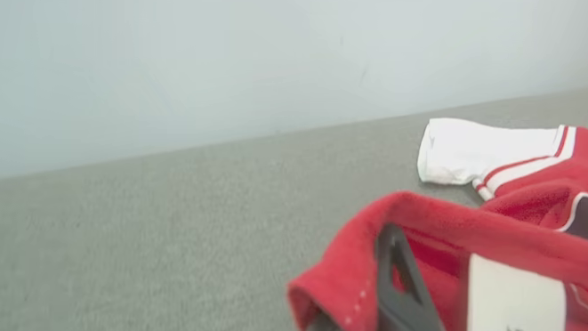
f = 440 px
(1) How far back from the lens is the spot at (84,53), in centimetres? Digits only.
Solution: 48.8
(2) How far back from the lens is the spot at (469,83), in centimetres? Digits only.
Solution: 61.4
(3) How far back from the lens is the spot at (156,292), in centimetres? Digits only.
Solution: 23.2
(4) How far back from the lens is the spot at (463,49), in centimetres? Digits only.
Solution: 58.9
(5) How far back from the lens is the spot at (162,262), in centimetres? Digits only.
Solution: 25.4
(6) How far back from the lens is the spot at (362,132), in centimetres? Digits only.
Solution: 39.6
